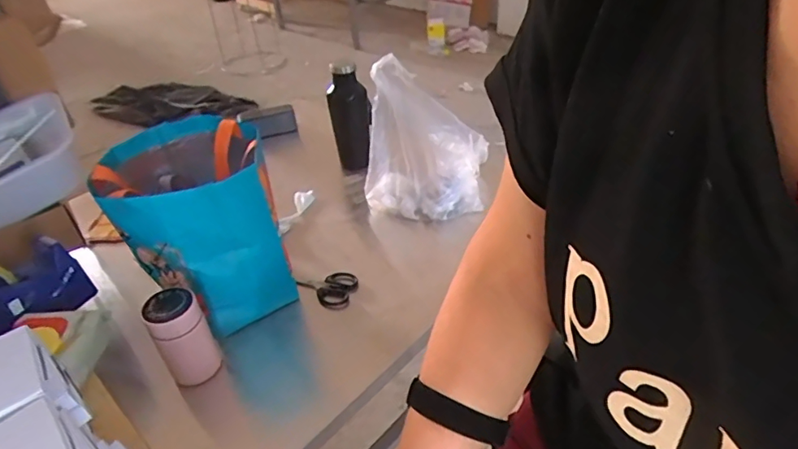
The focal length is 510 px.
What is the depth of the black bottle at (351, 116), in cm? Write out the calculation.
Edge pixels: (338, 61), (363, 170)
Real span ≈ 22.5 cm
Span in the image = √((363 − 338)² + (170 − 61)²) = 112 px
Depth = focal length × real span ÷ span in the image = 510 × 22.5 ÷ 112 = 102.5 cm
